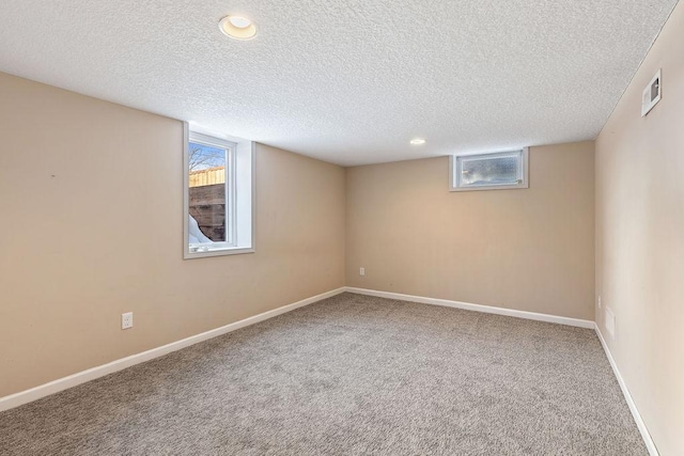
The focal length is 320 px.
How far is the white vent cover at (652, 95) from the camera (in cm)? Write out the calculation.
Opposite edges: (659, 70), (642, 116)
True size ≈ 26.0 cm
Apparent size = sqrt((659 - 642)^2 + (116 - 70)^2) = 49 px
Depth = focal length * true size / apparent size = 320 * 26.0 / 49 = 169.8 cm
